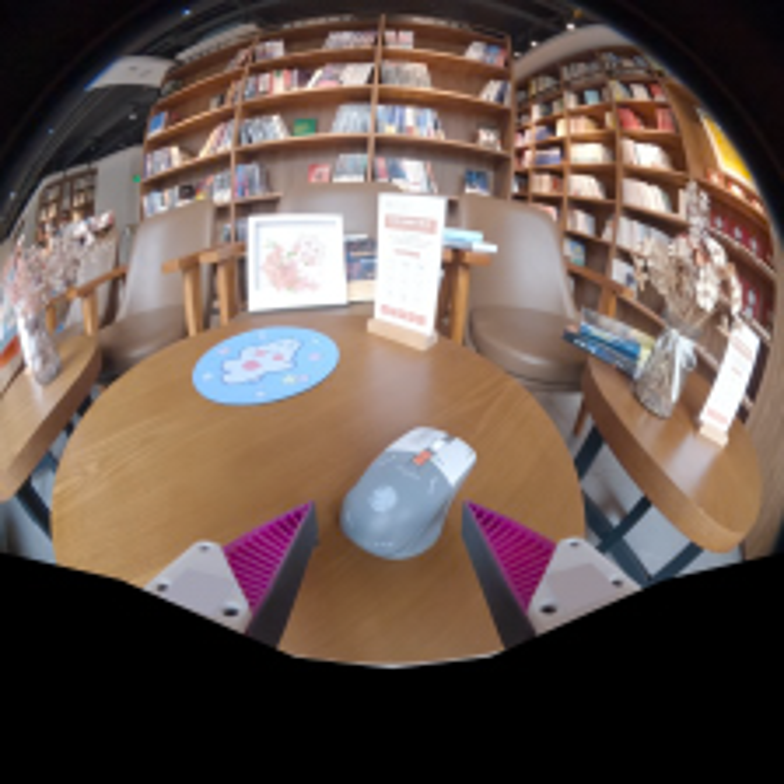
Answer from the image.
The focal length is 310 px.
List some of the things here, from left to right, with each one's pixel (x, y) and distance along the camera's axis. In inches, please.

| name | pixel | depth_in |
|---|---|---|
| brown leather chair | [152, 316] | 31.7 |
| blue round mouse pad | [281, 362] | 14.9 |
| white framed picture | [295, 260] | 31.3 |
| book | [316, 173] | 63.7 |
| book | [358, 250] | 34.7 |
| gray computer mouse | [397, 509] | 7.2 |
| white menu sign | [411, 229] | 14.6 |
| book | [477, 180] | 63.1 |
| brown leather chair | [519, 309] | 38.5 |
| book | [572, 250] | 93.7 |
| book | [624, 274] | 67.5 |

